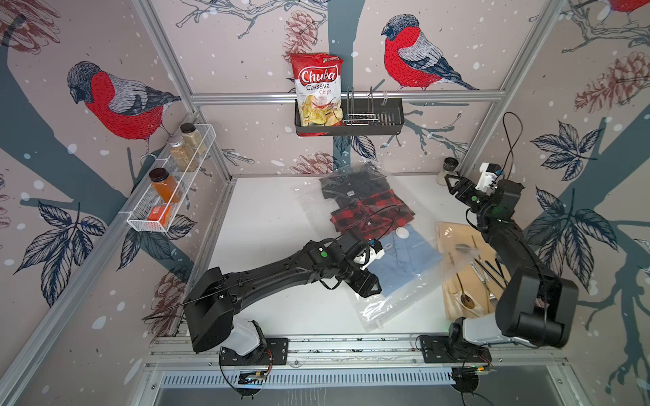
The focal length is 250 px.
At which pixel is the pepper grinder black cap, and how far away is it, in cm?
(450, 164), 111.6 cm
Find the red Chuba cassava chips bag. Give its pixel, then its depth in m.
(317, 77), 0.832 m
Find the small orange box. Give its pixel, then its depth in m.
(157, 213), 0.680 m
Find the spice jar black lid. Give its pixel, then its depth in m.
(187, 128), 0.817 m
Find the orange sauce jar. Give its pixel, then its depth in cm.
(163, 183), 67.3 cm
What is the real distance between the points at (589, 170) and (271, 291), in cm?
85.7
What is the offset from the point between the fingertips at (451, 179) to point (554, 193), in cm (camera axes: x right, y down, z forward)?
27.9, 4.7, -8.6
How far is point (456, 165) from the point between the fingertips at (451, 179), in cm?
32.1
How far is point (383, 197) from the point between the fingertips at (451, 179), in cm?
32.1
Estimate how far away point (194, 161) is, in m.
0.806
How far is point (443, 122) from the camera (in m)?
1.091
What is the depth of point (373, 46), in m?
0.860
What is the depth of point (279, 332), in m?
0.792
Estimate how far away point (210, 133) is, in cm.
92.6
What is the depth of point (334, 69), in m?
0.809
